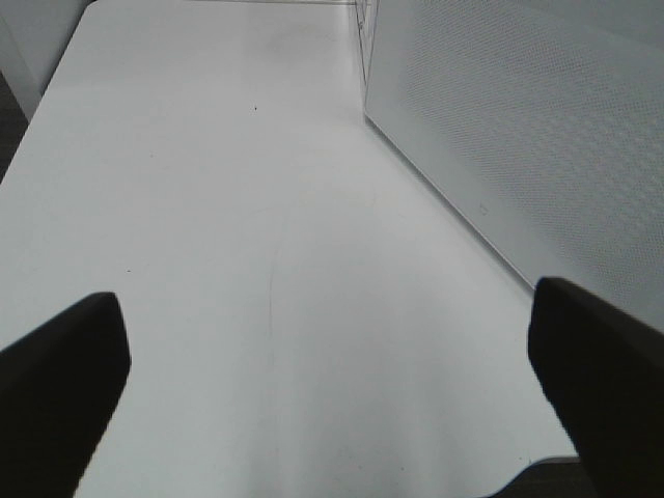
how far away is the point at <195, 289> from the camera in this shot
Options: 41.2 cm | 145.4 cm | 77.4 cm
41.2 cm

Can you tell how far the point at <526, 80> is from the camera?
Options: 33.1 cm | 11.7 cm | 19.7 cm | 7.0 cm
33.1 cm

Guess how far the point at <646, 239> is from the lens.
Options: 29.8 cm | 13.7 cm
29.8 cm

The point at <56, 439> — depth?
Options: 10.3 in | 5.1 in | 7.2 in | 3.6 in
3.6 in

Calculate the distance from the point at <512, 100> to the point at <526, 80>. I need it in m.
0.019 m

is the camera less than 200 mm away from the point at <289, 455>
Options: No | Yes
No

